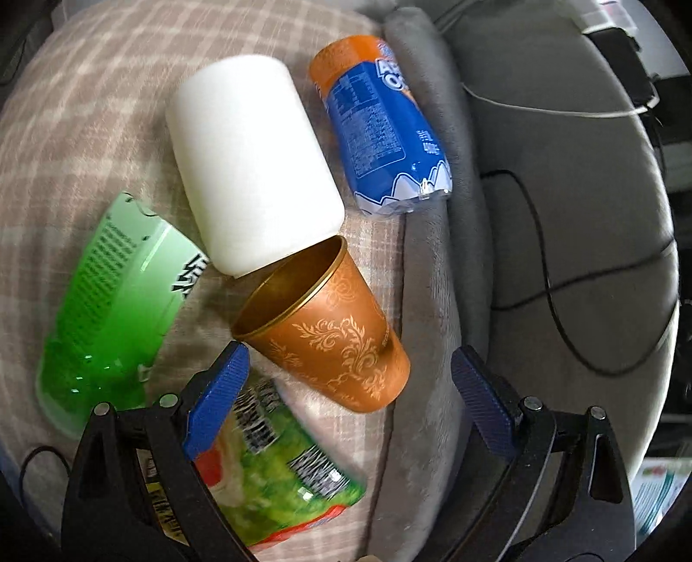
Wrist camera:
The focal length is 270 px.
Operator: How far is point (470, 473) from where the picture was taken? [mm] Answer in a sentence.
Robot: Point (470, 473) appears at a camera distance of 156 millimeters.
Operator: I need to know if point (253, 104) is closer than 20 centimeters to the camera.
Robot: Yep.
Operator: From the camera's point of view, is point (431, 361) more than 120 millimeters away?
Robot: Yep.
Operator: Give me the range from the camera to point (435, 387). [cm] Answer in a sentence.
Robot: Point (435, 387) lies at roughly 16.3 centimeters from the camera.
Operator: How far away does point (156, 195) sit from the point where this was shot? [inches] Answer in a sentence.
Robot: The camera sees point (156, 195) at a depth of 5.0 inches.
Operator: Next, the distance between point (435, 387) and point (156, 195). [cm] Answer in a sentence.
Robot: A straight line from point (435, 387) to point (156, 195) would be 21.9 centimeters long.
